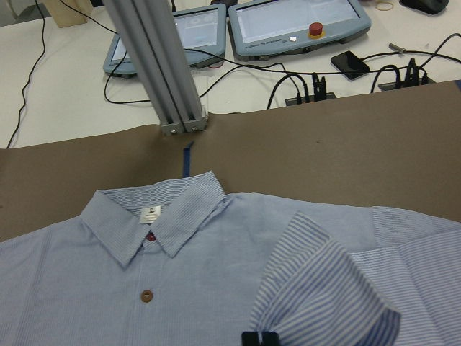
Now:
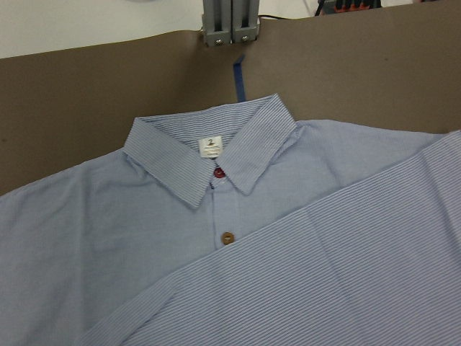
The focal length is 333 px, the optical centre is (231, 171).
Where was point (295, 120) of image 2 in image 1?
[226, 192]
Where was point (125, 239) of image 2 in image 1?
[63, 291]
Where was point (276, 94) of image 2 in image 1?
[210, 171]
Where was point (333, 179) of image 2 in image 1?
[252, 246]
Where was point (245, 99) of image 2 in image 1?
[189, 175]
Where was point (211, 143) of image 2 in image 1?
[151, 211]
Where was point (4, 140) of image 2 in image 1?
[0, 206]
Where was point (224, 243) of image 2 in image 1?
[142, 300]
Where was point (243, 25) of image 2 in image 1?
[190, 118]
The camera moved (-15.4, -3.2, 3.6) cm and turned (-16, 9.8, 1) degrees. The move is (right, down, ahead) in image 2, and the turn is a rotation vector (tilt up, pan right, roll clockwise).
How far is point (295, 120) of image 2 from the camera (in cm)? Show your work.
Match in image 1: (226, 192)
Lens distortion: small
Corrected for the turn = (226, 192) rotated by (16, -9.8, -1) degrees = (167, 98)
Shift in x = 167 - 295 = -128 px
Pixels from centre = 167 - 231 = -64 px
Depth = (focal length × move right - pixels from centre × move ahead) / shift = (333 × (-15.4) - (-64) × 3.6) / (-128) = (-5128.2 - (-230.4)) / (-128) = -4897.8 / (-128) = 38.3 cm
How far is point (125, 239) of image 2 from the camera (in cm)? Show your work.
Match in image 1: (63, 291)
Lens distortion: small
Corrected for the turn = (63, 291) rotated by (16, -9.8, -1) degrees = (-1, 204)
Shift in x = -1 - 125 = -126 px
Pixels from centre = -1 - 231 = -232 px
Depth = (focal length × move right - pixels from centre × move ahead) / shift = (333 × (-15.4) - (-232) × 3.6) / (-126) = (-5128.2 - (-835.2)) / (-126) = -4293 / (-126) = 34.1 cm
